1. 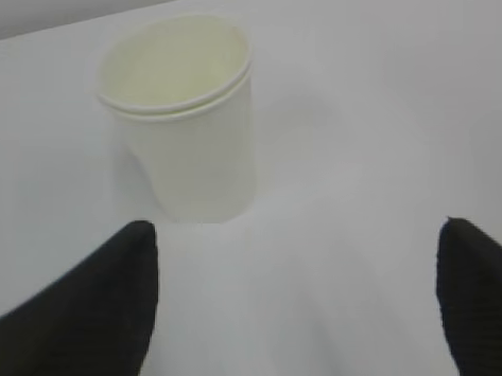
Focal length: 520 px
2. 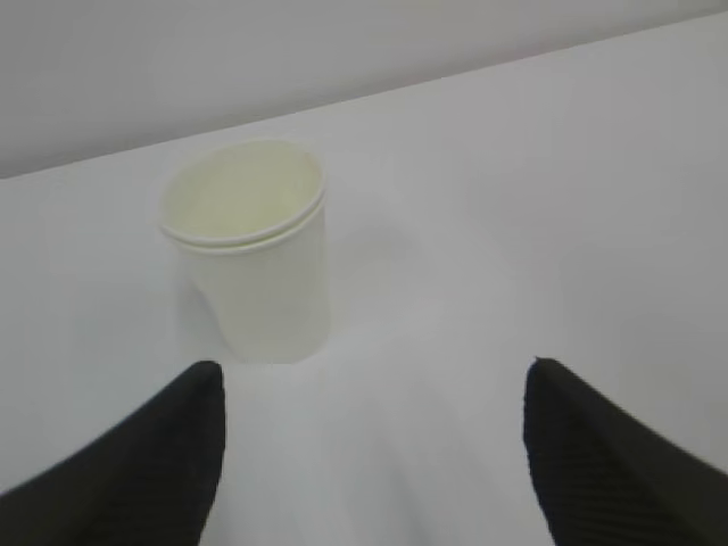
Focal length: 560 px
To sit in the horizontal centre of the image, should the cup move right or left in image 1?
right
